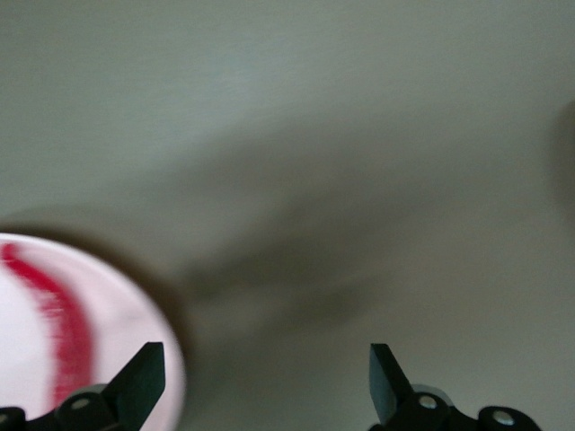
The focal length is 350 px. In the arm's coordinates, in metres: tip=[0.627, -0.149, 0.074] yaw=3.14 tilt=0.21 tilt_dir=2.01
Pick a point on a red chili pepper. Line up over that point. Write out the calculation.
Red chili pepper: pixel (64, 322)
Going straight down, the gripper lands at: (264, 276)
Offset right in the picture ≈ -0.131 m
Offset up in the picture ≈ -0.018 m
Picture right, in the arm's axes = (cos(yaw), sin(yaw)) = (cos(3.14), sin(3.14)) = (-1.000, 0.002)
Picture up, in the arm's axes = (-sin(yaw), cos(yaw)) = (-0.002, -1.000)
Move = offset right · picture right + offset up · picture up = -0.131 · (-1.000, 0.002) + (-0.018) · (-0.002, -1.000) = (0.131, 0.018) m
Goal = tip + move = (0.627, -0.149) + (0.131, 0.018) = (0.758, -0.131) m
Length of the move = √(0.131² + 0.018²) = 0.132 m
Lined up already (within 0.02 m)? 0.132 ≥ 0.02, so no
